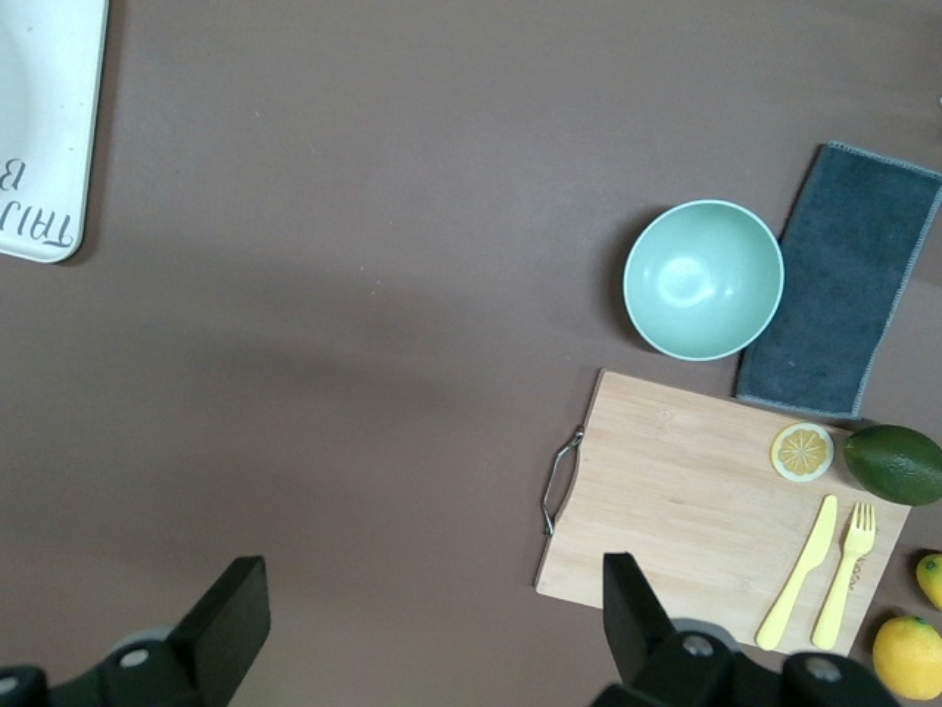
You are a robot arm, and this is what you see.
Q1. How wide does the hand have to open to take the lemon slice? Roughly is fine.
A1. around 6 centimeters

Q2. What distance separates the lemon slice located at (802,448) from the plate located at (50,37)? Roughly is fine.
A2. around 77 centimeters

